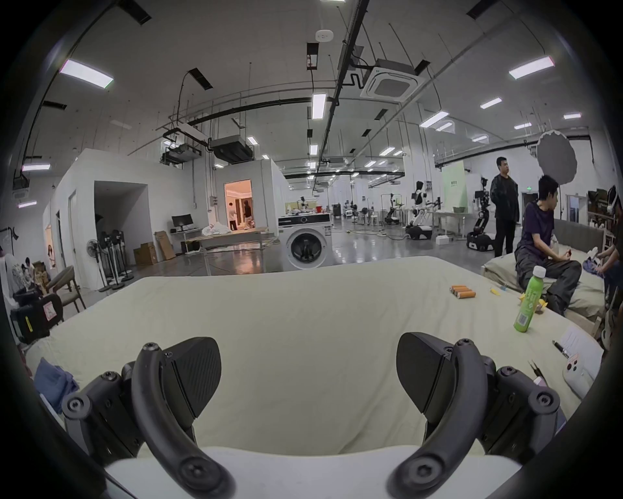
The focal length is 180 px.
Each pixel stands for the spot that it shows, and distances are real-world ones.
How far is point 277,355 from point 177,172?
728.5 cm

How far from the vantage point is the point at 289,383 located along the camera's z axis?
29.4 cm

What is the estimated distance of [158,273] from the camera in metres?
3.160

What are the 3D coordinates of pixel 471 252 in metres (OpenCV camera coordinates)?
(3.122, 0.047, 2.715)

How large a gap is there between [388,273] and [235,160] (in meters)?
6.916

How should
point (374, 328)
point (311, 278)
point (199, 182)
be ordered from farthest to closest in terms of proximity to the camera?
point (199, 182)
point (311, 278)
point (374, 328)

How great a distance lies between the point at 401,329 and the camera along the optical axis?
414mm

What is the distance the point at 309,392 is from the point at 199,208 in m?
7.177

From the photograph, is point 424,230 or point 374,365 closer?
point 374,365

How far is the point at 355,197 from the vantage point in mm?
7721

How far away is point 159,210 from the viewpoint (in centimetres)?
435.4

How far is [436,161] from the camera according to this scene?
736.6cm

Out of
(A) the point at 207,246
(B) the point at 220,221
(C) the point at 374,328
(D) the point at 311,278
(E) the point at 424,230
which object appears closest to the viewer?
(C) the point at 374,328

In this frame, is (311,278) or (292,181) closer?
(311,278)

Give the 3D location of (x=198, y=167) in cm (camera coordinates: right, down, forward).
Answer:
(-421.1, -306.1, 556.0)

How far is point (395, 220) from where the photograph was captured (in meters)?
7.283

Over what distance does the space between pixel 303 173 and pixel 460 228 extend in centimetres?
652.5

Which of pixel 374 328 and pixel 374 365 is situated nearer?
pixel 374 365

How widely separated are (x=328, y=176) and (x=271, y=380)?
26.982ft

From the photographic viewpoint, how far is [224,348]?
1.288ft

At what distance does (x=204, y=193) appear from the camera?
5.786 meters

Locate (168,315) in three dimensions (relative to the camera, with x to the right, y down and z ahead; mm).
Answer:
(-541, 248, 530)

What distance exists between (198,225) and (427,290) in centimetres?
716.8
